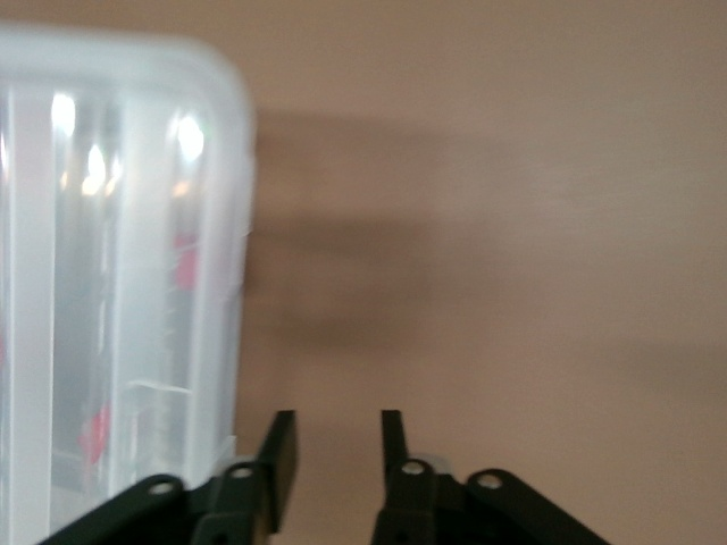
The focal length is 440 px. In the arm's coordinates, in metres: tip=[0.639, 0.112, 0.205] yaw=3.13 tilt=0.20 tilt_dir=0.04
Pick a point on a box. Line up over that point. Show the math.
Box: at (127, 130)
Where the gripper would land: (399, 316)
Gap right in the picture ≈ -0.220 m
Gap up in the picture ≈ 0.154 m
Picture right, in the arm's axes = (cos(yaw), sin(yaw)) = (cos(3.13), sin(3.13)) = (-1.000, 0.012)
Picture up, in the arm's axes = (-sin(yaw), cos(yaw)) = (-0.012, -1.000)
Move = gap right · picture right + gap up · picture up = -0.220 · (-1.000, 0.012) + 0.154 · (-0.012, -1.000) = (0.218, -0.157) m
Target = tip + move = (0.639, 0.112) + (0.218, -0.157) = (0.857, -0.045) m
Distance to move = √(0.218² + (-0.157)²) = 0.269 m
Lined up already (within 0.02 m)? 0.269 ≥ 0.02, so no
